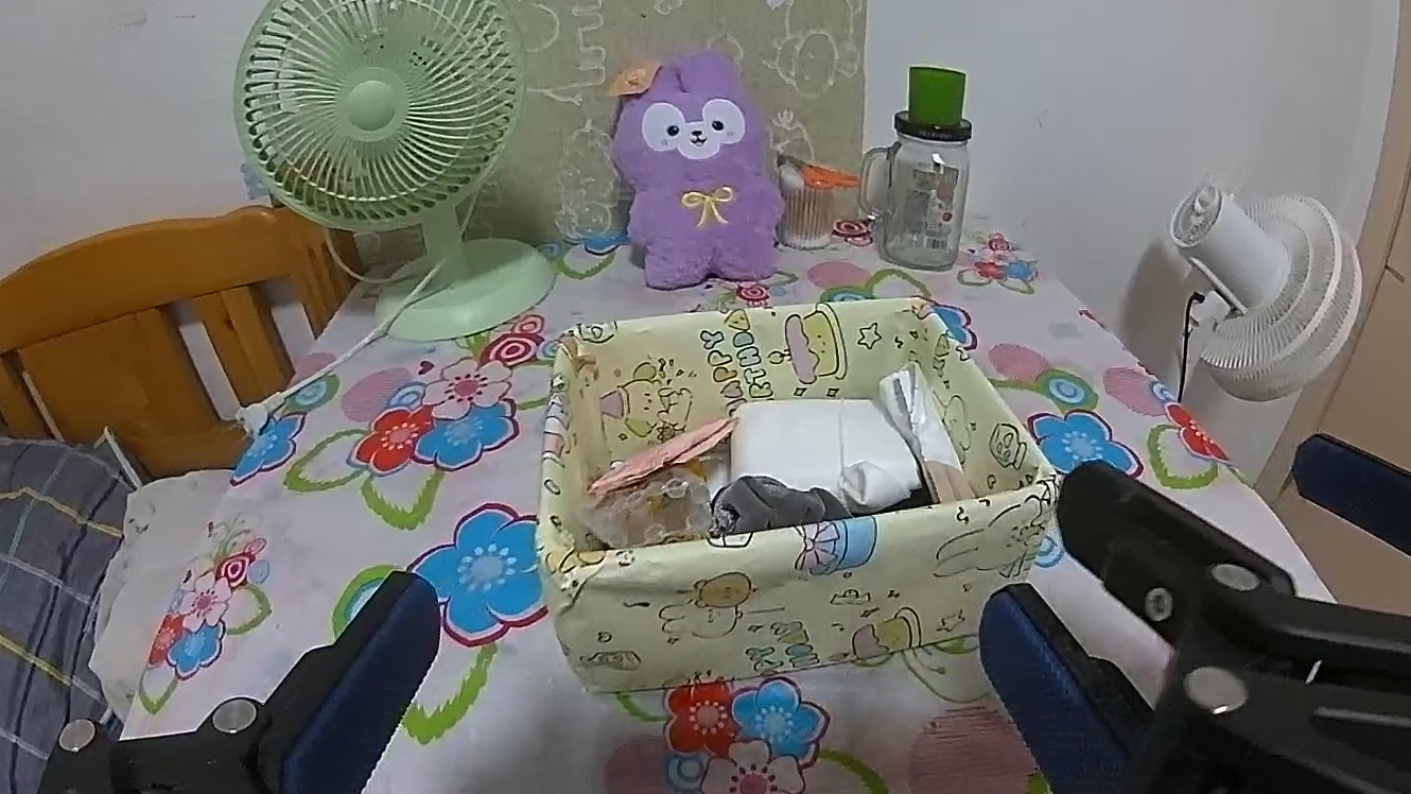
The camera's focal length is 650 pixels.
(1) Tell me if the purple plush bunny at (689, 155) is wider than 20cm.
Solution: no
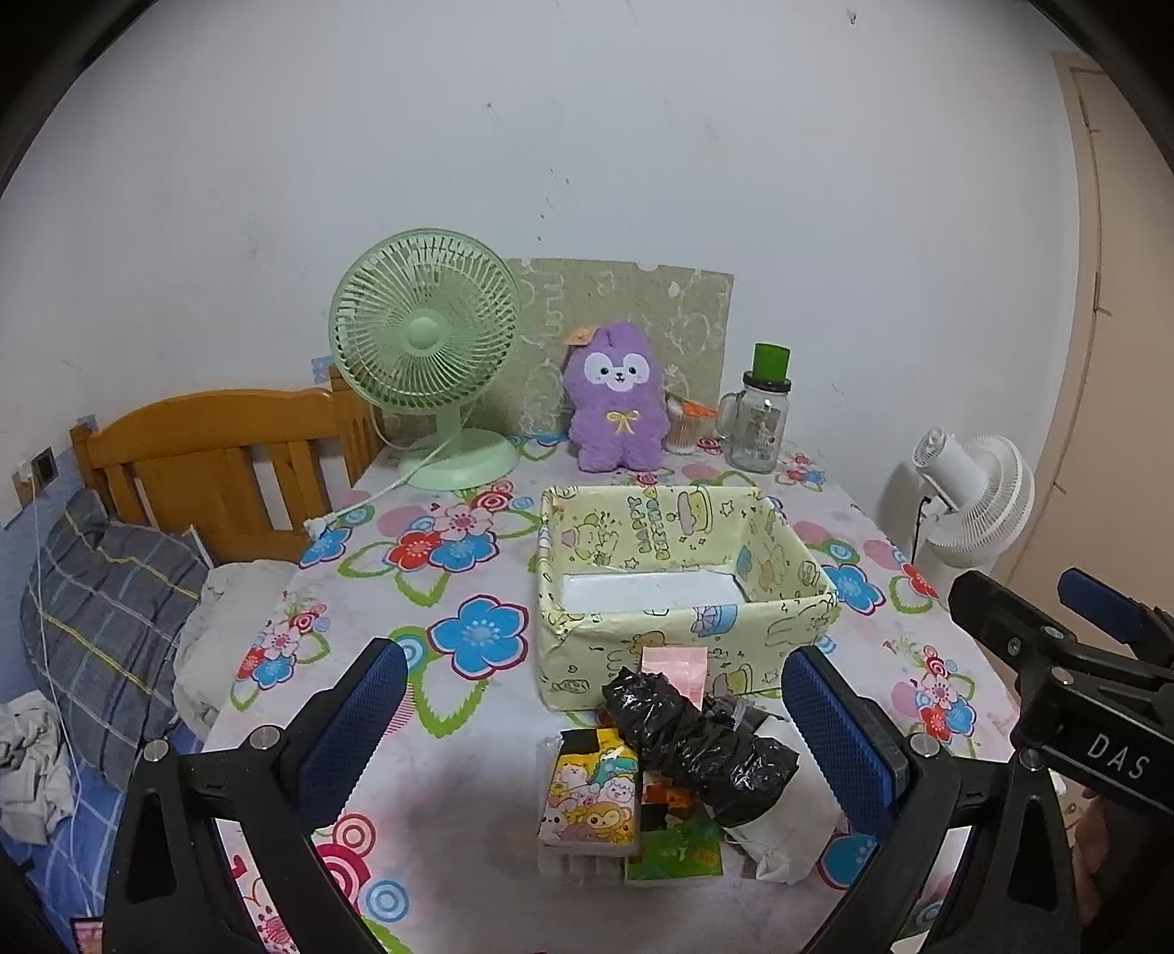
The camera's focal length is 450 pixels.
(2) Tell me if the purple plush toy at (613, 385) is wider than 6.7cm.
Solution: yes
